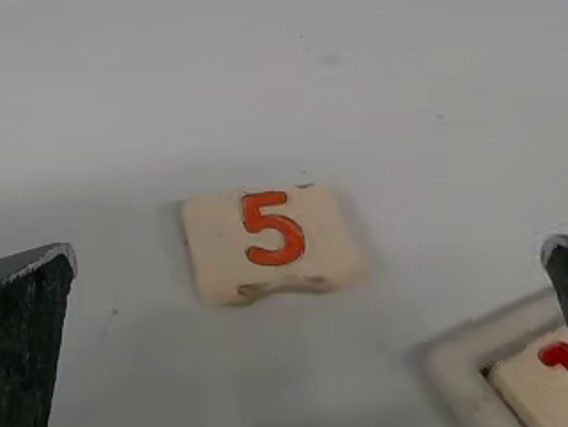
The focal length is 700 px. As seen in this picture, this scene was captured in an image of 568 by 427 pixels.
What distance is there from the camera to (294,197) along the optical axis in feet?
0.559

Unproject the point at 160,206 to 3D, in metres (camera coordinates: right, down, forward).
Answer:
(-0.030, -0.002, 0.165)

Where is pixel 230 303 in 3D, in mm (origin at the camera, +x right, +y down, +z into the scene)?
(-11, 19, 149)

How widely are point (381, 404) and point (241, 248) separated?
1.77 inches

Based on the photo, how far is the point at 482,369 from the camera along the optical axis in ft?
0.479

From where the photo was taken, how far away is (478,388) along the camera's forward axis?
0.466 ft

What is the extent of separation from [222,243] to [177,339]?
0.026m

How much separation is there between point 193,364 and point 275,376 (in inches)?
0.65

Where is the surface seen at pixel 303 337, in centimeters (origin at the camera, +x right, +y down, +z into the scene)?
(0.4, 2.6, 14.7)

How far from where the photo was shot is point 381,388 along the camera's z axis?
14.2 cm

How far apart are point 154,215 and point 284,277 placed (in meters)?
0.035

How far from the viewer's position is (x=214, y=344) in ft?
0.467

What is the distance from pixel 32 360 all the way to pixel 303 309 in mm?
75

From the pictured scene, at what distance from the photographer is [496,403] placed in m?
0.140

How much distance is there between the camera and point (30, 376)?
0.084 meters

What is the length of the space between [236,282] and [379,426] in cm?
4.2

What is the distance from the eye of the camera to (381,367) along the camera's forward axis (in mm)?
145

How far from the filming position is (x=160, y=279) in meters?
0.151
